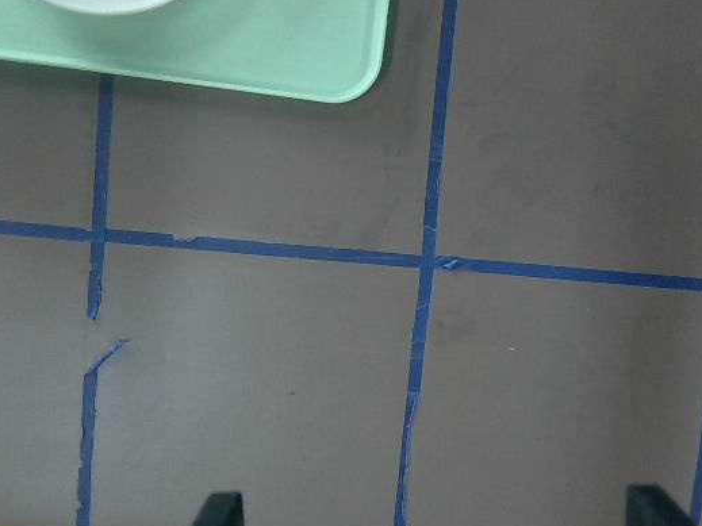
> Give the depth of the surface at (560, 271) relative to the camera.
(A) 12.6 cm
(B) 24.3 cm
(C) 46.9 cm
(C) 46.9 cm
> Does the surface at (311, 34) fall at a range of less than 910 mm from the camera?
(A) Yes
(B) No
(A) Yes
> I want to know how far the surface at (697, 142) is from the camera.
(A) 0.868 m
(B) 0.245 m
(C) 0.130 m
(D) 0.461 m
(D) 0.461 m
